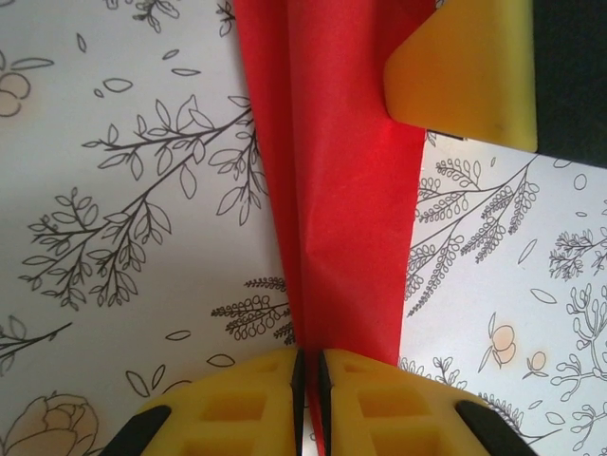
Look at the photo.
Gripper needs to face the bright red creased paper sheet near column 342, row 165. What's the shift across and up/down? (Unit: cm) Return JSON. Positive means right and up. Answer: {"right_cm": 0.7, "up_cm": 4.6}
If we only count the gripper's forward direction, how far is the bright red creased paper sheet near column 342, row 165 from the fingertips? (Unit: cm) Return JSON. Answer: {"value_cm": 2.0}
